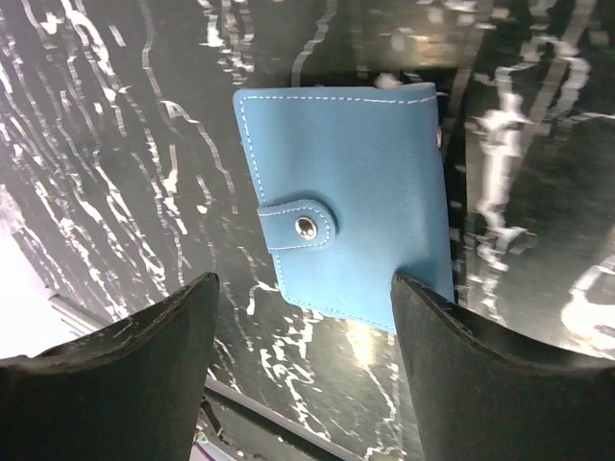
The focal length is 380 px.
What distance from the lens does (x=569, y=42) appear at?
9.0 cm

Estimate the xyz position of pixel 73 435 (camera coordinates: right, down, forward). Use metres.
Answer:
(-0.039, 0.033, 0.061)

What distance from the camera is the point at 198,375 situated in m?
0.12

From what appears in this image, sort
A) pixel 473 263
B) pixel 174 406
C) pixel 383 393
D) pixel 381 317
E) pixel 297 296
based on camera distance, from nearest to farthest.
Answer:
pixel 174 406 → pixel 473 263 → pixel 381 317 → pixel 297 296 → pixel 383 393

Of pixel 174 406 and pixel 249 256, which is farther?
pixel 249 256

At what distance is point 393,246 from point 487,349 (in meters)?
0.06

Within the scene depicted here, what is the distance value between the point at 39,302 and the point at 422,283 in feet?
2.27

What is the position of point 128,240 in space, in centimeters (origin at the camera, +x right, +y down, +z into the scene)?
(-14.9, 0.5, 30.4)

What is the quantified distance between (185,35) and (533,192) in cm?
14.6

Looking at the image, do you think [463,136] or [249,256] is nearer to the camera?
[463,136]

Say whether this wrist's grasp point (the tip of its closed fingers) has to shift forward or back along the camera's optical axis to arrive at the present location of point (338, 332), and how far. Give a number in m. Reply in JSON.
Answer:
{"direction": "forward", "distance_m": 0.057}

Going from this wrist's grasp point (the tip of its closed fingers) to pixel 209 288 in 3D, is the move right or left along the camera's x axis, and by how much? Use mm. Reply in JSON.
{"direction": "left", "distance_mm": 34}

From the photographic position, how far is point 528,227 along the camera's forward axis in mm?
118

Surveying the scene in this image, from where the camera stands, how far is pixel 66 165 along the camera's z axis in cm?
29.7

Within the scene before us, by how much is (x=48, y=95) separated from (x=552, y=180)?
299 millimetres

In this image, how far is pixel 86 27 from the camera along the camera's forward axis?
0.630 feet

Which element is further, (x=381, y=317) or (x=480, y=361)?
(x=381, y=317)

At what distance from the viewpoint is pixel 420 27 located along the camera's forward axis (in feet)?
0.35

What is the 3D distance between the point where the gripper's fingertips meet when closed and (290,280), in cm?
2.8

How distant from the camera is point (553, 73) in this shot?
0.10 metres

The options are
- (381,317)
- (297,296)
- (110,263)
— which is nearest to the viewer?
(381,317)

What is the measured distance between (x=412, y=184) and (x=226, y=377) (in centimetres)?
28.9

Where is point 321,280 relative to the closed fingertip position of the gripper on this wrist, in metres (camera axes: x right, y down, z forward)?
(0.006, 0.001, 0.016)

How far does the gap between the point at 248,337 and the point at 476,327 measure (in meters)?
0.21

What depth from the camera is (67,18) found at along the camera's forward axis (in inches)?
7.76

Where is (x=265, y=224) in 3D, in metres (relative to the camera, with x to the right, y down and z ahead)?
(-0.019, -0.004, 0.159)

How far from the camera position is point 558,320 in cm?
12.9
